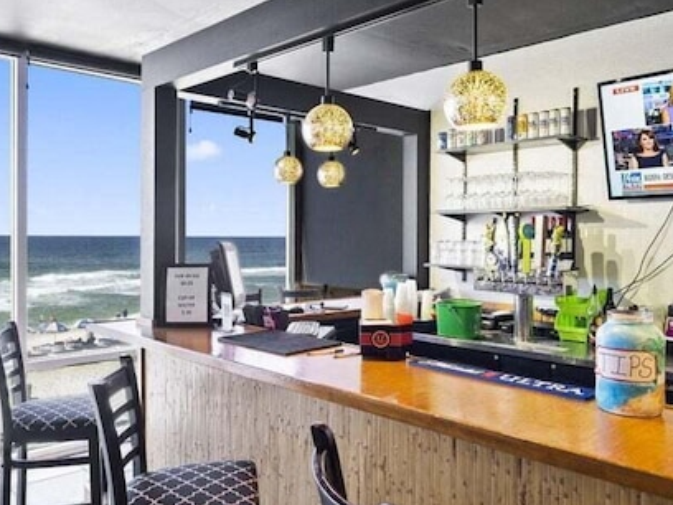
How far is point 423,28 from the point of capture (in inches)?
130

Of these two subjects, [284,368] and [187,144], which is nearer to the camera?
[284,368]

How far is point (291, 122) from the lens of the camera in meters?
5.46

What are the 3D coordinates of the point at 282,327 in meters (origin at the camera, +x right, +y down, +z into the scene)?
(-0.27, 0.37, 2.96)

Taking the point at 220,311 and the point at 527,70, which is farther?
the point at 527,70

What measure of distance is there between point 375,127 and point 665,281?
2243 millimetres

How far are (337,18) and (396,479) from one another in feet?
5.93

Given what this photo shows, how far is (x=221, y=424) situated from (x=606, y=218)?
2795mm

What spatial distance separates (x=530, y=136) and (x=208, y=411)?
274cm

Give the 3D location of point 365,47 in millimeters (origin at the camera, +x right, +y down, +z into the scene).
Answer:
(166, -1217, 3587)

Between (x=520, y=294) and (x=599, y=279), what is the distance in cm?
118

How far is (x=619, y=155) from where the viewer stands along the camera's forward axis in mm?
3678

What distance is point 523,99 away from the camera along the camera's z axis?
434 cm

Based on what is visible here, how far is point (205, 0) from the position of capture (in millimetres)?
3097

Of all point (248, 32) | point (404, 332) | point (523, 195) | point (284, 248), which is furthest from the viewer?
point (284, 248)

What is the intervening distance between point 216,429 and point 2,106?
2961 mm

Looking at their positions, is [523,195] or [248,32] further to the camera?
[523,195]

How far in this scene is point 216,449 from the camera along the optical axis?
2.62 metres

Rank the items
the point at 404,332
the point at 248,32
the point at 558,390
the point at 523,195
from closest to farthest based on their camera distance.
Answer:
the point at 558,390, the point at 404,332, the point at 248,32, the point at 523,195

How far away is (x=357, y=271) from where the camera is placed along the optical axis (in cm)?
565

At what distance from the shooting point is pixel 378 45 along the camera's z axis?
356cm

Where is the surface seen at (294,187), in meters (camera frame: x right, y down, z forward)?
(-0.43, -0.65, 6.03)

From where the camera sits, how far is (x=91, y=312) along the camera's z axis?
16.7m
